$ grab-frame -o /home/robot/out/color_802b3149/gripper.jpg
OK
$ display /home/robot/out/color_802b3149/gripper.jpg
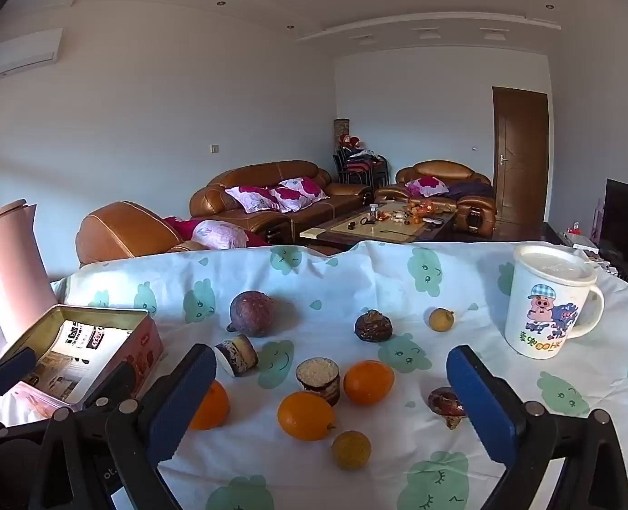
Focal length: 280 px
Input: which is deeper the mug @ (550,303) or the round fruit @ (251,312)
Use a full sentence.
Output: Of the mug @ (550,303) and the round fruit @ (251,312), the one with the larger depth is the round fruit.
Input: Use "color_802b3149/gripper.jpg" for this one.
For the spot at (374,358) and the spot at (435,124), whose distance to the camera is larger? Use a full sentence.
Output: Checking the spot at (374,358) against the spot at (435,124), the farther from the camera turns out to be the spot at (435,124).
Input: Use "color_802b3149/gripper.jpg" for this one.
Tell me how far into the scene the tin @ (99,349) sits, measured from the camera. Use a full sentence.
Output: Relative to the camera, the tin @ (99,349) sits at a depth of 0.8 ft.
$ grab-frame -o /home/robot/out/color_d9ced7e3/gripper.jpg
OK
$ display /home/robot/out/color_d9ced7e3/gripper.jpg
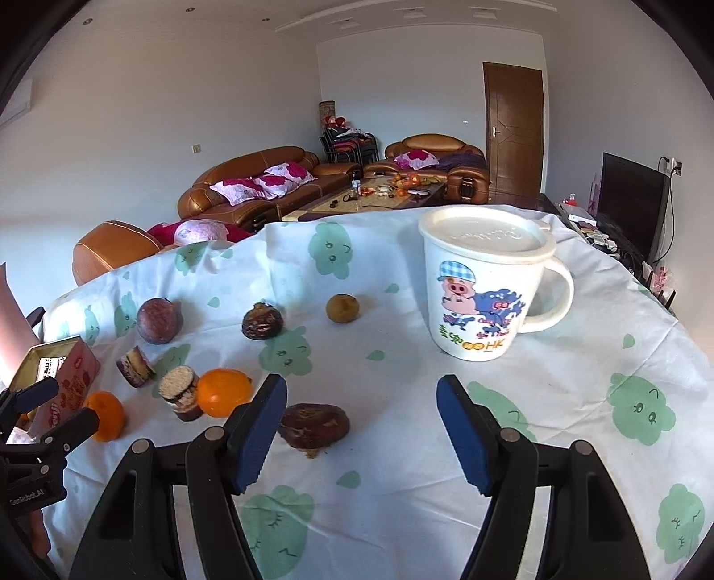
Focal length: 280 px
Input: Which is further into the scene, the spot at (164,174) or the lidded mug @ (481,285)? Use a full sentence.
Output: Checking the spot at (164,174) against the lidded mug @ (481,285), the farther from the camera turns out to be the spot at (164,174).
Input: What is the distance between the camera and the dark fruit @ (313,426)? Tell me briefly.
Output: The depth at the dark fruit @ (313,426) is 0.4 ft.
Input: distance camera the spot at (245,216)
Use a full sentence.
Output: The picture puts the spot at (245,216) at a depth of 6.1 ft.
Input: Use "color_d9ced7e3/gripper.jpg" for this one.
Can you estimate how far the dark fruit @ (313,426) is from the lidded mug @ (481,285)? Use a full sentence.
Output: The dark fruit @ (313,426) lies at a distance from the lidded mug @ (481,285) of about 0.4 ft.
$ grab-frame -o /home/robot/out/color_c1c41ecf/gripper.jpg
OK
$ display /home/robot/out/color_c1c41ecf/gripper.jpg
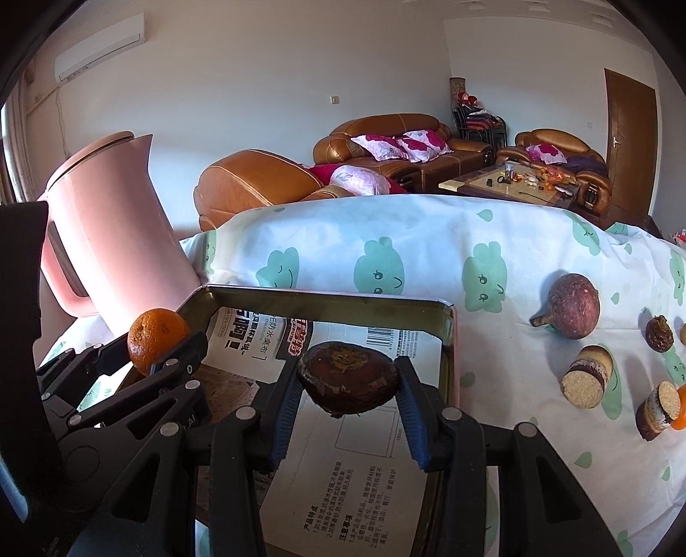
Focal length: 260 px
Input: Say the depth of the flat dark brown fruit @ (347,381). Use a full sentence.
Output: The camera sees the flat dark brown fruit @ (347,381) at a depth of 0.3 ft.
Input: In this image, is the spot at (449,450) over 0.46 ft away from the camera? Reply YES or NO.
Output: NO
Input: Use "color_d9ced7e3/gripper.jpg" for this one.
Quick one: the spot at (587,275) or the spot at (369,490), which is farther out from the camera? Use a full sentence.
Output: Of the two, the spot at (369,490) and the spot at (587,275), the farther is the spot at (587,275).
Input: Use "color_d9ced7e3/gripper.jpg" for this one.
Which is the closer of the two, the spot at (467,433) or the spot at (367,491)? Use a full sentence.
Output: Between the spot at (467,433) and the spot at (367,491), the lens is nearest to the spot at (467,433).
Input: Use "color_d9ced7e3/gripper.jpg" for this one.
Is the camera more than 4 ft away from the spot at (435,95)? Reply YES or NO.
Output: YES
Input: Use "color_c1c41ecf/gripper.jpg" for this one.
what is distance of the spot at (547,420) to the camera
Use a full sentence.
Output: The spot at (547,420) appears at a camera distance of 0.4 ft.
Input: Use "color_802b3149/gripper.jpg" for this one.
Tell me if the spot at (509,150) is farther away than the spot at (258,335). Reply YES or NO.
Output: YES
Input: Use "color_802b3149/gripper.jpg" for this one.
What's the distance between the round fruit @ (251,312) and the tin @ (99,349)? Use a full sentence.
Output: The segment joining the round fruit @ (251,312) and the tin @ (99,349) has a length of 0.7 ft.
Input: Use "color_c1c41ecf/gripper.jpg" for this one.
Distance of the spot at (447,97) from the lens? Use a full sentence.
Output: The estimated depth of the spot at (447,97) from the camera is 10.0 ft.
